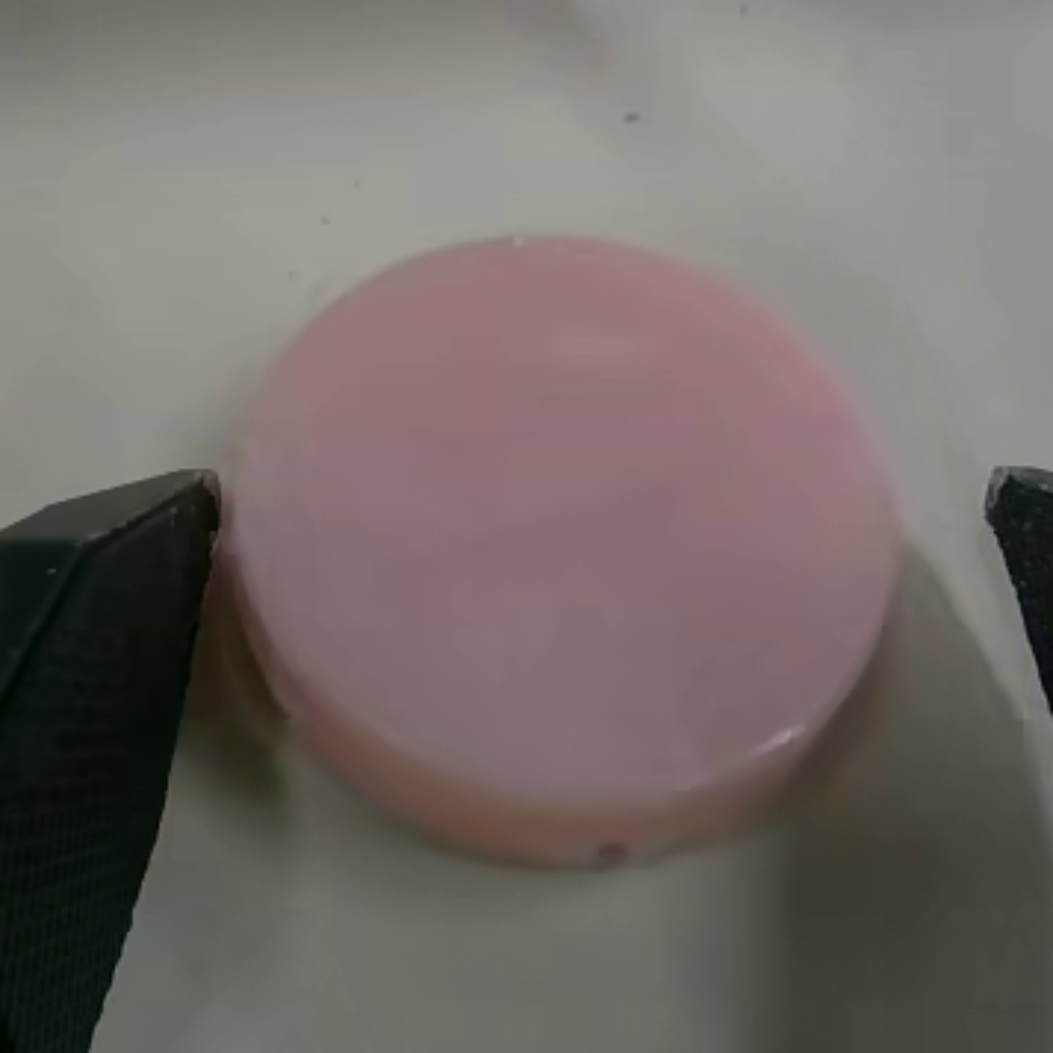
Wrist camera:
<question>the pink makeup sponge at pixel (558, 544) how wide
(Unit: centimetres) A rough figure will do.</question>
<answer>5 centimeters.</answer>
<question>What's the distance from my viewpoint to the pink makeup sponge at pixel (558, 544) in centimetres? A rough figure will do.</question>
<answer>9 centimeters.</answer>
